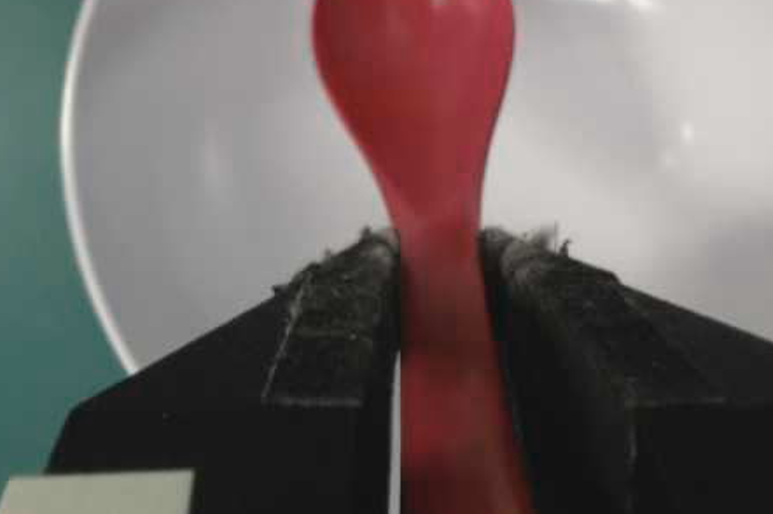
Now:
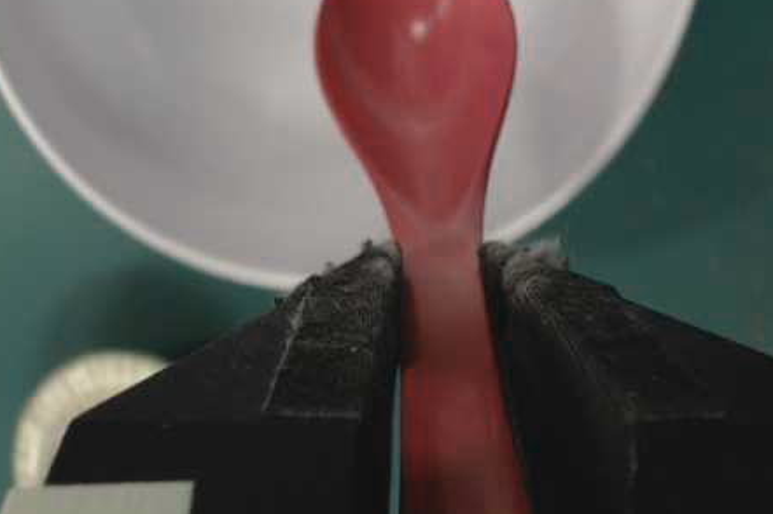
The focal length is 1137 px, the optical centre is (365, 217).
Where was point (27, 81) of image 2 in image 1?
[143, 337]
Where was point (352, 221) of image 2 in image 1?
hidden
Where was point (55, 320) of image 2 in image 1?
out of view
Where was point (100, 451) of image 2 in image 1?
on the gripper
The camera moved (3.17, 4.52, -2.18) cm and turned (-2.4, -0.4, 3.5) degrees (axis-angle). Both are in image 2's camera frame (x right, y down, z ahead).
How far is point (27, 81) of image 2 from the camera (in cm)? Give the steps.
Same point in image 1: (143, 337)
Lens distortion: small
With the camera's turn undone = (143, 337) rotated by (2.4, 0.4, -3.5) degrees = (158, 302)
Parallax in y = 302 - 81 = 221 px
Pixels from centre = 302 - 217 = 85 px
Depth = (focal length · move down - pixels from centre · move ahead) / parallax = (1137 · 4.52 - 85 · (-2.18)) / 221 = (5139.24 - (-185.3)) / 221 = 5324.54 / 221 = 24.1 cm
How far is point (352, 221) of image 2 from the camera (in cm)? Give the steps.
Same point in image 1: hidden, so can't triangulate
Depth by eye ≈ 24.3 cm
